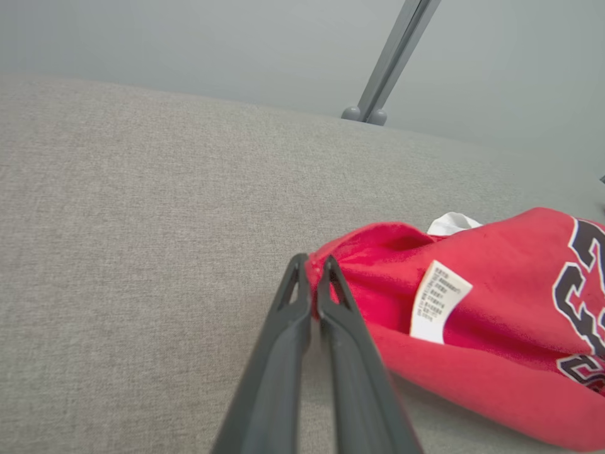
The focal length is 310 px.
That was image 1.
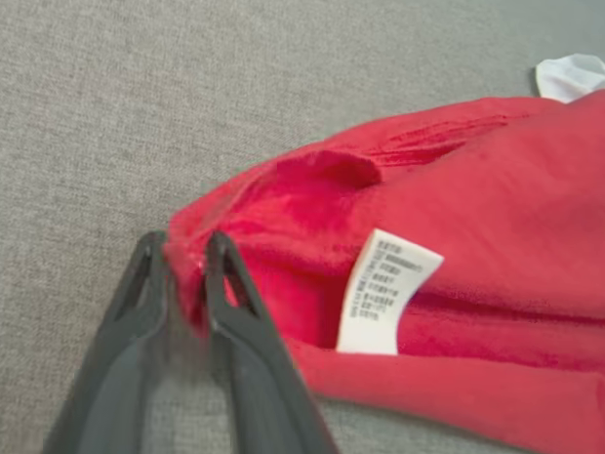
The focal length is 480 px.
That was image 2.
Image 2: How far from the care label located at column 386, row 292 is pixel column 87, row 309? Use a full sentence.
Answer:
distance from pixel column 87, row 309 to the care label located at column 386, row 292 is roughly 84 millimeters
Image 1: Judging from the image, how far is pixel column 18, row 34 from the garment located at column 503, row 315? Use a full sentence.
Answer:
The real-world distance between pixel column 18, row 34 and the garment located at column 503, row 315 is approximately 716 millimeters.
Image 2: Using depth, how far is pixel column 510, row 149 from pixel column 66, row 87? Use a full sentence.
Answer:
Pixel column 510, row 149 and pixel column 66, row 87 sit about 154 millimeters from each other.
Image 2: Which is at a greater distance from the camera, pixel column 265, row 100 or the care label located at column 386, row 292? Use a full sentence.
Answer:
Depth comparison of pixel column 265, row 100 and the care label located at column 386, row 292: the farther is pixel column 265, row 100.
